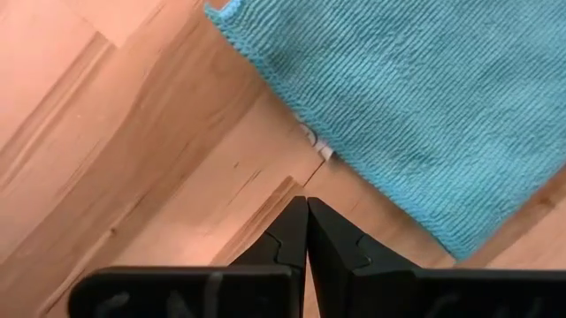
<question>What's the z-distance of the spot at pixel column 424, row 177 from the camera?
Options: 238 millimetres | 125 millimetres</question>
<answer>125 millimetres</answer>
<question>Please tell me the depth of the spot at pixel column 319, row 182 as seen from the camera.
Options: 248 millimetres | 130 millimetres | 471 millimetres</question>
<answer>130 millimetres</answer>
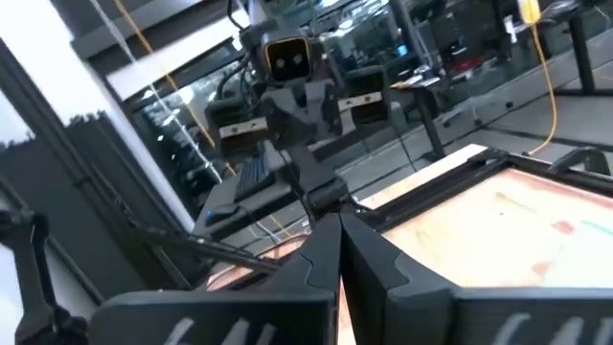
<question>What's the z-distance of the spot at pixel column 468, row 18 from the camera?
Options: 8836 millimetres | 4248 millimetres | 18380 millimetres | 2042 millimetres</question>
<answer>2042 millimetres</answer>
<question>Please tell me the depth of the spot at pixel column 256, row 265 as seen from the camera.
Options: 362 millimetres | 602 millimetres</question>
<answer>602 millimetres</answer>
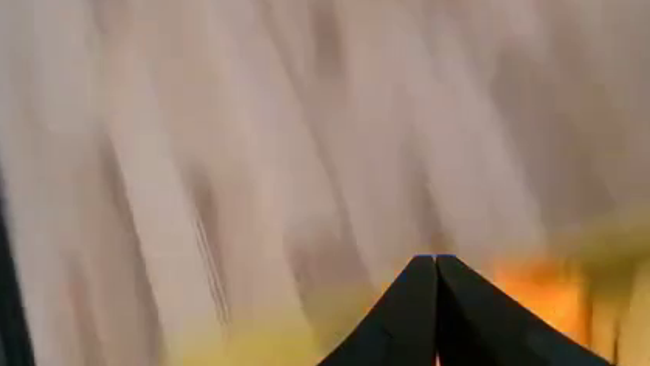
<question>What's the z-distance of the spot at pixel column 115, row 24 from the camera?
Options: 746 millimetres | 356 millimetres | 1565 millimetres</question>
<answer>356 millimetres</answer>
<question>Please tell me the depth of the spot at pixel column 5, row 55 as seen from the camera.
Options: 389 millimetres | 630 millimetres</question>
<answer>389 millimetres</answer>
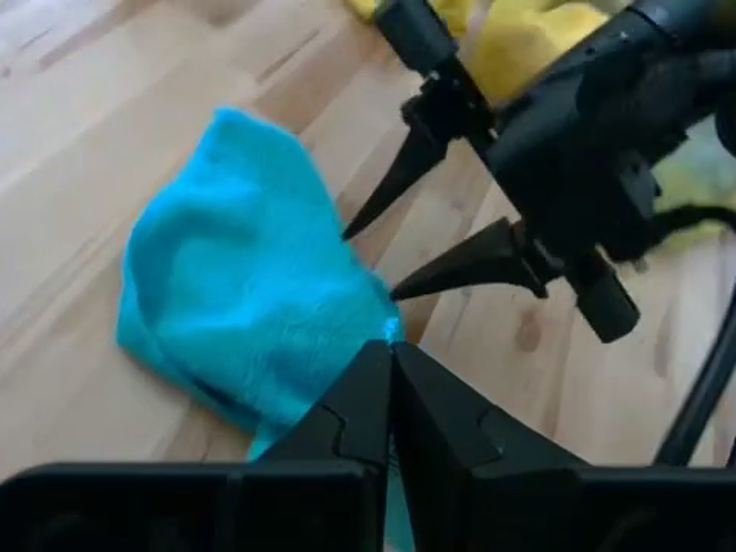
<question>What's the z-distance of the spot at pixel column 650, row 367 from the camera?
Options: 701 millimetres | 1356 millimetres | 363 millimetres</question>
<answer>363 millimetres</answer>
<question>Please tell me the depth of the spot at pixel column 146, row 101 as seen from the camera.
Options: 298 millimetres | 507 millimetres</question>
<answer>298 millimetres</answer>
